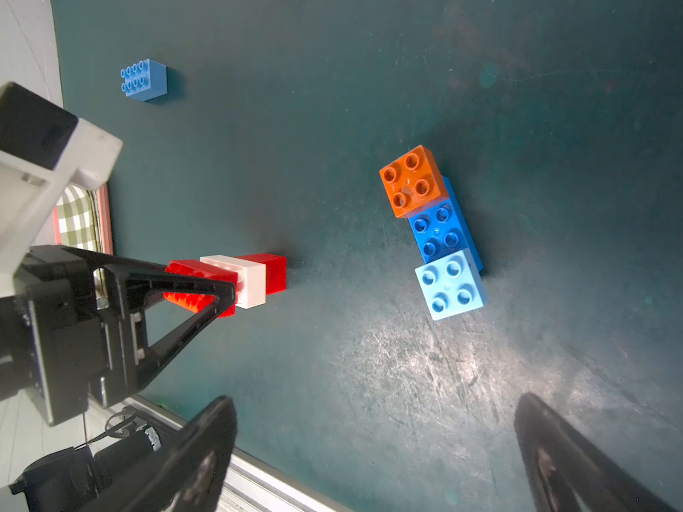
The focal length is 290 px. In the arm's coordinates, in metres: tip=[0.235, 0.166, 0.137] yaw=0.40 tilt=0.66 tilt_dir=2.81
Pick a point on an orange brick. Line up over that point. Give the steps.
Orange brick: pixel (412, 178)
Going straight down, the gripper lands at: (457, 320)
Offset right in the picture ≈ -0.019 m
Offset up in the picture ≈ 0.091 m
Picture right, in the arm's axes = (cos(yaw), sin(yaw)) = (cos(0.40), sin(0.40)) = (0.921, 0.389)
Picture up, in the arm's axes = (-sin(yaw), cos(yaw)) = (-0.389, 0.921)
Move = offset right × picture right + offset up × picture up = -0.019 × (0.921, 0.389) + 0.091 × (-0.389, 0.921) = (-0.053, 0.076) m
Target = tip + move = (0.235, 0.166) + (-0.053, 0.076) = (0.182, 0.242) m
Length of the move = √((-0.053)² + 0.076²) = 0.093 m
Lined up before moving (within 0.02 m)? 0.093 ≥ 0.02, so no
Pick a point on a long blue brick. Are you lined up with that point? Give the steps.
Long blue brick: pixel (440, 230)
Going straight down, the gripper lands at: (457, 320)
Offset right in the picture ≈ -0.007 m
Offset up in the picture ≈ 0.061 m
Picture right, in the arm's axes = (cos(yaw), sin(yaw)) = (cos(0.40), sin(0.40)) = (0.921, 0.389)
Picture up, in the arm's axes = (-sin(yaw), cos(yaw)) = (-0.389, 0.921)
Move = offset right × picture right + offset up × picture up = -0.007 × (0.921, 0.389) + 0.061 × (-0.389, 0.921) = (-0.030, 0.053) m
Target = tip + move = (0.235, 0.166) + (-0.030, 0.053) = (0.205, 0.219) m
Length of the move = √((-0.030)² + 0.053²) = 0.061 m
Lined up (within 0.02 m)? 0.061 ≥ 0.02, so no
